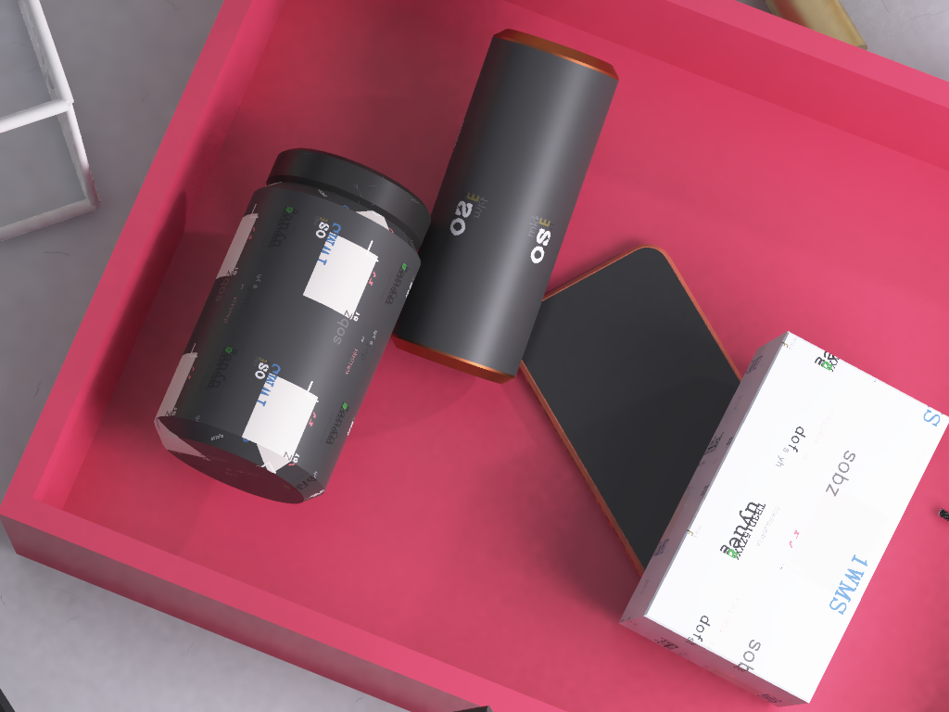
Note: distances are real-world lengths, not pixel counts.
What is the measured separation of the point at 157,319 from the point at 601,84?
0.207m

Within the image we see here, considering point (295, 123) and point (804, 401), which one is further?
point (295, 123)

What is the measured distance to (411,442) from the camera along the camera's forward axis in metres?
1.682

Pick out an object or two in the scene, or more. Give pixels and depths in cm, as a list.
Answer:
- can (505, 205): 163.7 cm
- jar (295, 326): 159.9 cm

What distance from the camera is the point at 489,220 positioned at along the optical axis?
5.373ft

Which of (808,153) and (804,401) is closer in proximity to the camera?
(804,401)

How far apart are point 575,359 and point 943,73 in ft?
0.651

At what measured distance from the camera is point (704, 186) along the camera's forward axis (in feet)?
5.612

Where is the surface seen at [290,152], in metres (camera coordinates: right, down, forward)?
(-0.072, -0.079, 1.633)

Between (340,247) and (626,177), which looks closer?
(340,247)

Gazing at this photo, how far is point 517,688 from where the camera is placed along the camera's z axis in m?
1.657

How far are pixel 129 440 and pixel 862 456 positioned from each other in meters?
0.298

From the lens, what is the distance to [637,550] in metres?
1.663

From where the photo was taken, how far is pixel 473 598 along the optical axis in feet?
5.466

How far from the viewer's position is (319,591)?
1.666 m

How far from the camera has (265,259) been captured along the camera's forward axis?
1610mm

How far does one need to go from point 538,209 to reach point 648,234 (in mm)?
79

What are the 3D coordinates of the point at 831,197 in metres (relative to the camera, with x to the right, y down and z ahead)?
(0.146, -0.065, 1.710)
